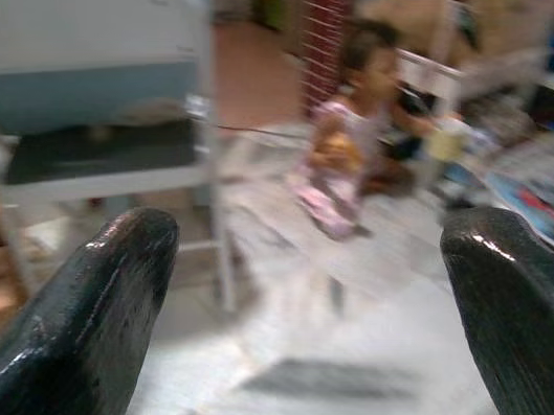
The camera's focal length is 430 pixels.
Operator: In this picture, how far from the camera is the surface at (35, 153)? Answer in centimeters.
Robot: 82.7 centimeters.
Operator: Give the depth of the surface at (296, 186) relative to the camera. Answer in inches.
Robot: 52.5 inches.
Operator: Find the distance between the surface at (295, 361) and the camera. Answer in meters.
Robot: 0.902 meters.
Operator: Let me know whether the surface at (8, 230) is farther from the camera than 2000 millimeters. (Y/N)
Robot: N.
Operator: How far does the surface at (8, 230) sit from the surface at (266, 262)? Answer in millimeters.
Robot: 591 millimeters.
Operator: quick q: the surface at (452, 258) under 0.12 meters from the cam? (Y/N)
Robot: Y.
